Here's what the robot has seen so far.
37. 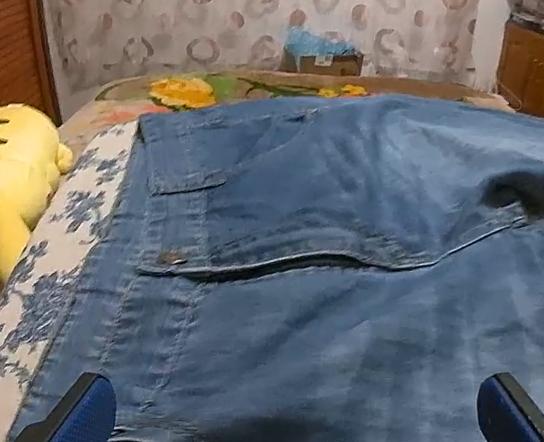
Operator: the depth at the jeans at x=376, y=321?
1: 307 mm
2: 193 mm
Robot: 2: 193 mm
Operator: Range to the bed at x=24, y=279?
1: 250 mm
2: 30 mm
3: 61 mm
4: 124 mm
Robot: 1: 250 mm
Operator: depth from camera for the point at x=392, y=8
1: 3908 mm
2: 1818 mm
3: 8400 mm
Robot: 2: 1818 mm
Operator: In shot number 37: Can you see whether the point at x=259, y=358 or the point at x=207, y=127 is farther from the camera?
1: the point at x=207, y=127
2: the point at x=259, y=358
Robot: 1: the point at x=207, y=127
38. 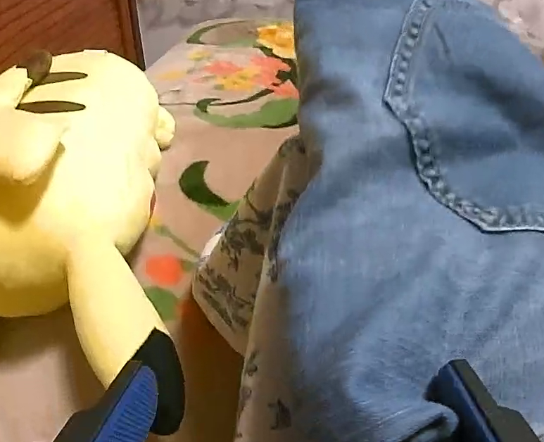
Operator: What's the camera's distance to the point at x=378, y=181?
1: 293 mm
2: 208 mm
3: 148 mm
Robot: 3: 148 mm
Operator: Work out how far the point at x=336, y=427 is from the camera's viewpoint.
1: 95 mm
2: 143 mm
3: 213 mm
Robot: 1: 95 mm
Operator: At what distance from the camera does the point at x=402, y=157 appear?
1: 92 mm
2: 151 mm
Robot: 2: 151 mm
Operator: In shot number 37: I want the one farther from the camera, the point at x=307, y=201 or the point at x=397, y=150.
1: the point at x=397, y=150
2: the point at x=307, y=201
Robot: 1: the point at x=397, y=150
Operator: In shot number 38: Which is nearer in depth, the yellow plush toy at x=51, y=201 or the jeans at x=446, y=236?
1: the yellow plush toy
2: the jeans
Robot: 2: the jeans
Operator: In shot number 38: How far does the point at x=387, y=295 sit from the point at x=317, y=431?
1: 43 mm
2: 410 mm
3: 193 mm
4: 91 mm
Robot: 1: 43 mm
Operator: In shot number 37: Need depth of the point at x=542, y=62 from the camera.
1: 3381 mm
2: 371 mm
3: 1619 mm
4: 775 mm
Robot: 3: 1619 mm
